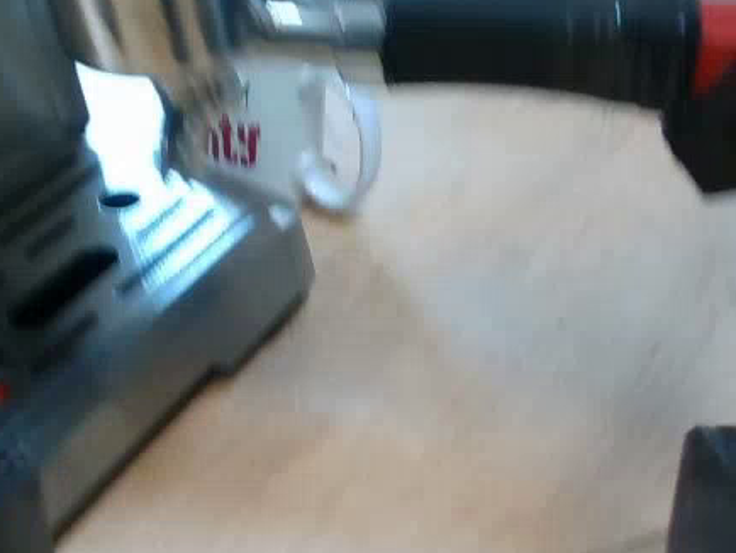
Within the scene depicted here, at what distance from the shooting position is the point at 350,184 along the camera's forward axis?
1.730 feet

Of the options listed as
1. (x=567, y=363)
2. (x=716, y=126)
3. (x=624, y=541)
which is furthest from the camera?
(x=567, y=363)

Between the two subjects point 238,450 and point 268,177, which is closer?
point 238,450

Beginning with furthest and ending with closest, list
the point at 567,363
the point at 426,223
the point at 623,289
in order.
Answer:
the point at 426,223 → the point at 623,289 → the point at 567,363

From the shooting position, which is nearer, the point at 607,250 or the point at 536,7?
the point at 536,7

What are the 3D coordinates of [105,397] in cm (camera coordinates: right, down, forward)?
(-9.6, 4.4, 37.2)

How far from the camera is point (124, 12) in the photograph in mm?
251

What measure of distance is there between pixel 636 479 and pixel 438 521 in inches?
3.38

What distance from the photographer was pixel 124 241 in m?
0.430

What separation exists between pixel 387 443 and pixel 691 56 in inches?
9.46

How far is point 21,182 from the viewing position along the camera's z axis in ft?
1.502

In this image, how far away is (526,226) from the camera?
551mm

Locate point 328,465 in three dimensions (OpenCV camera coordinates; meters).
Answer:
(-0.016, 0.077, 0.419)

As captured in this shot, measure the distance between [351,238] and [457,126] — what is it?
0.130 meters

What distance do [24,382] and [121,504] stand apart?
0.066 meters

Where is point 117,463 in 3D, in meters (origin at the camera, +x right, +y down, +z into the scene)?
(-0.101, 0.076, 0.412)

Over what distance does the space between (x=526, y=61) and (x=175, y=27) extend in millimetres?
86

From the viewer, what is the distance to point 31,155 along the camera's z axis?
47.3 centimetres

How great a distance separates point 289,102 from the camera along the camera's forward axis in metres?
0.501

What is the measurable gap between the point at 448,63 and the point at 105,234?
225 millimetres

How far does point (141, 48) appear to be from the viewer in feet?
0.847

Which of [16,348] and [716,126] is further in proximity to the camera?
[16,348]

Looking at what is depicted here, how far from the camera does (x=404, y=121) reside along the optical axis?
0.627 meters
